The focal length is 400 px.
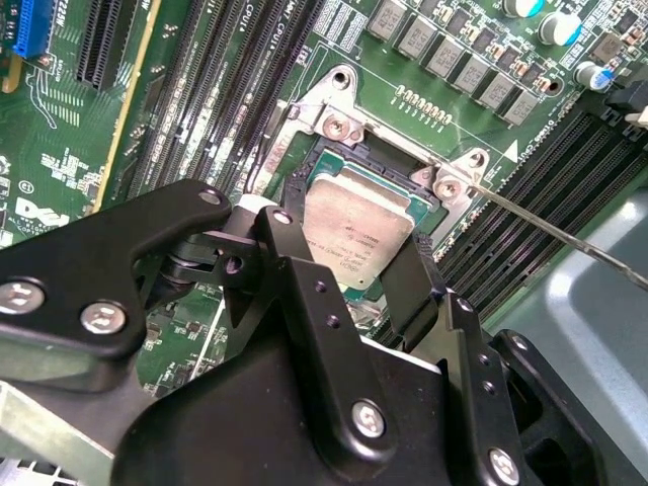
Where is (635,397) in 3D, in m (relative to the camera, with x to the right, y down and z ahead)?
(0.101, 0.051, 0.128)

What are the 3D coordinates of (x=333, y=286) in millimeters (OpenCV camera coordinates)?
(2, 10, 90)

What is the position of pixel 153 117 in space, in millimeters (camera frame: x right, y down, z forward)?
(-55, -39, 129)

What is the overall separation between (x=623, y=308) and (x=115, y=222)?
0.548 ft

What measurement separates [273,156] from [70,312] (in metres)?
0.091

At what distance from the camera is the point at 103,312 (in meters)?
0.064

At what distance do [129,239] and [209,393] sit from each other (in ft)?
0.121

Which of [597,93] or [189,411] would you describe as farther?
[597,93]

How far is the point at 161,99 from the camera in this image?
12.7 cm

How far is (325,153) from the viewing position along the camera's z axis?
136mm

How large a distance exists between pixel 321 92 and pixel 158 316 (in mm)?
123

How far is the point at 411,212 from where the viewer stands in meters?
0.149

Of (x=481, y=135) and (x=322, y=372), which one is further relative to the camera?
(x=481, y=135)

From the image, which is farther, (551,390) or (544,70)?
(544,70)

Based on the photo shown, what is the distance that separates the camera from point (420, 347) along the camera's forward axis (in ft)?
0.376

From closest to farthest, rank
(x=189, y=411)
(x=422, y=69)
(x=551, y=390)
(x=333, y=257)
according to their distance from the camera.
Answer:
(x=189, y=411), (x=551, y=390), (x=422, y=69), (x=333, y=257)

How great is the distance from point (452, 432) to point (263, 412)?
3.8cm

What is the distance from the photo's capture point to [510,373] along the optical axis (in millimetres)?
109

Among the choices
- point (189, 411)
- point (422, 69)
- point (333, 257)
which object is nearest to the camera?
point (189, 411)

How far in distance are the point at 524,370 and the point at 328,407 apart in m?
0.070

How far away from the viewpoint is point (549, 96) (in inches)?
5.18

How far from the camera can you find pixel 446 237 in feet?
0.528

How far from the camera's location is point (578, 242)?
0.348 feet
